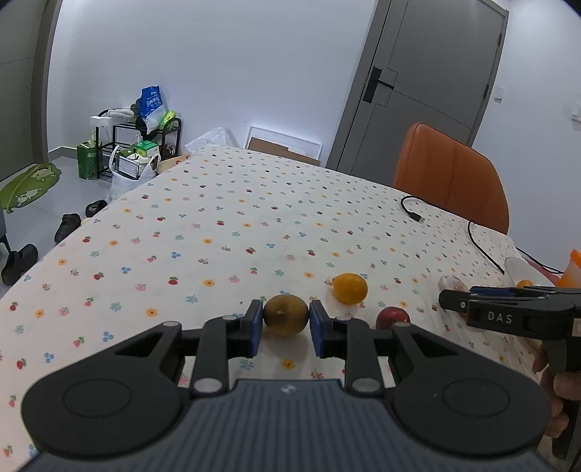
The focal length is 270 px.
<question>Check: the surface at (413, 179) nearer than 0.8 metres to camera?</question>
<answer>Yes.</answer>
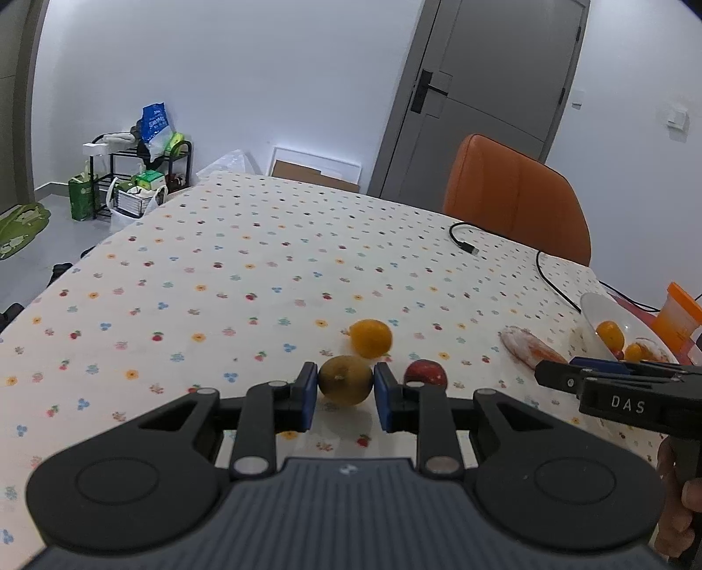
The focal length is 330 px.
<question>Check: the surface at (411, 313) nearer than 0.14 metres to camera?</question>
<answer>No.</answer>
